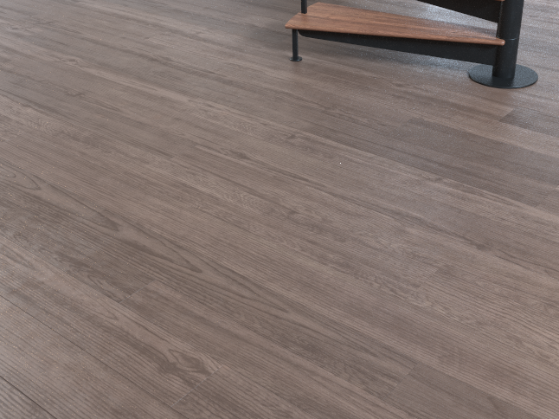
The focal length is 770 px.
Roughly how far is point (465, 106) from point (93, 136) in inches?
59.0

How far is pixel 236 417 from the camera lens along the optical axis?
173 centimetres

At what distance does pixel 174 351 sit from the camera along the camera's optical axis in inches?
76.1

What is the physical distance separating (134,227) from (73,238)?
189mm

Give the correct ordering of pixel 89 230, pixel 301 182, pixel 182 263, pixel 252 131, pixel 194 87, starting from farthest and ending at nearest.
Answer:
pixel 194 87, pixel 252 131, pixel 301 182, pixel 89 230, pixel 182 263

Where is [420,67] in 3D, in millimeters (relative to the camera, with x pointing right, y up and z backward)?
(653, 657, -3517)

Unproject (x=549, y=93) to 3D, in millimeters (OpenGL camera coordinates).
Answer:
(1141, 493, -3213)

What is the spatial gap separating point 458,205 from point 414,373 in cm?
80

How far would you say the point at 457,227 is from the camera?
93.0 inches

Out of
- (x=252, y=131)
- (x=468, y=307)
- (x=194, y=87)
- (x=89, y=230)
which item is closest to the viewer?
(x=468, y=307)

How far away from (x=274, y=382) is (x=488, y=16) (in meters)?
2.12

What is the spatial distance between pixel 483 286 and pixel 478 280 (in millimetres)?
26

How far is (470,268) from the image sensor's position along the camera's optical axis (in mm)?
2177

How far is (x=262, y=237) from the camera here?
92.7 inches

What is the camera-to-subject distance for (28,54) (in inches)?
151

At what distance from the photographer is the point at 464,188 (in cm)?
256

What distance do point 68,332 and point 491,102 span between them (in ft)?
6.49

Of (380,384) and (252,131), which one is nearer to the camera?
(380,384)

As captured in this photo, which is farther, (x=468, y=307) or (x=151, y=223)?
(x=151, y=223)

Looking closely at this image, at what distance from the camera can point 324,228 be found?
2.39 meters

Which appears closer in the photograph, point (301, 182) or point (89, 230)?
point (89, 230)

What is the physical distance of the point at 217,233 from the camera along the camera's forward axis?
239cm

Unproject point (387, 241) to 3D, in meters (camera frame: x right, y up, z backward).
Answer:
(0.33, -0.10, -2.31)
